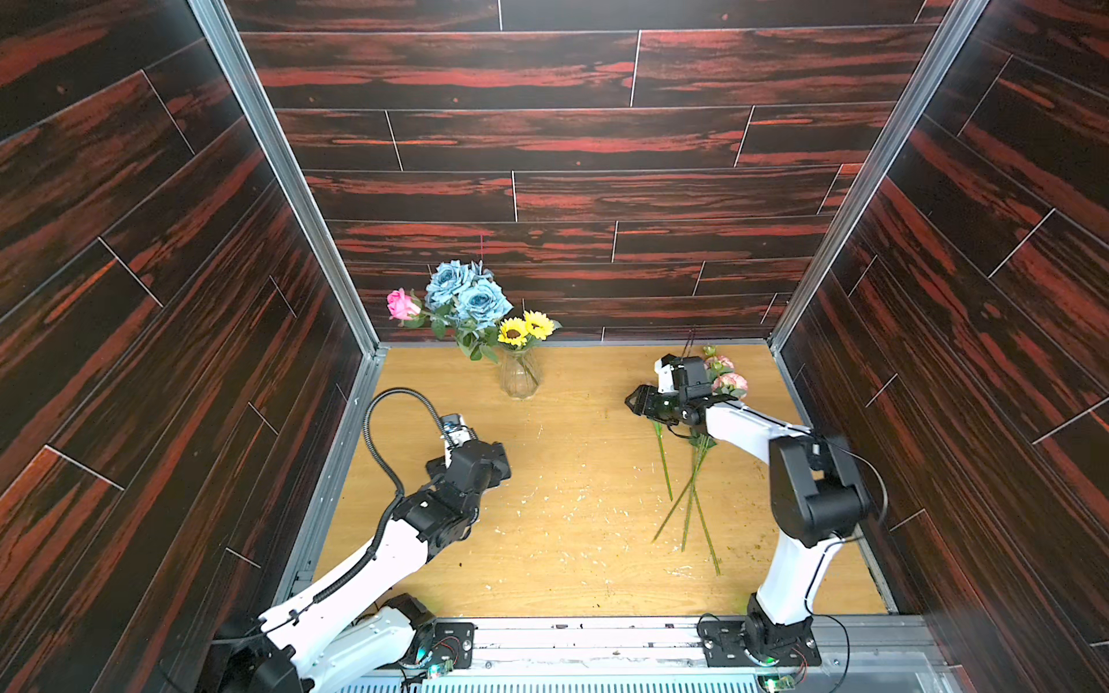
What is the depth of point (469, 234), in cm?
97.4
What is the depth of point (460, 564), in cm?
84.8
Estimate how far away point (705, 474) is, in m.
0.972
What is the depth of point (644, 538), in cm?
87.9
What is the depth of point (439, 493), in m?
0.616
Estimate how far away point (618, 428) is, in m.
1.051
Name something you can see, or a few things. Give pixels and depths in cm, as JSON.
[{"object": "magenta rose", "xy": [401, 306], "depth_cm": 74.4}, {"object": "yellow sunflower large", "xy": [512, 331], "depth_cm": 96.4}, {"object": "yellow sunflower small", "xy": [539, 324], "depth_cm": 96.2}]
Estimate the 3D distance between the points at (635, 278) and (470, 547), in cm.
73.9
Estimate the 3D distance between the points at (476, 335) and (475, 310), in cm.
10.3
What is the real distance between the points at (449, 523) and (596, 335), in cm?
78.5
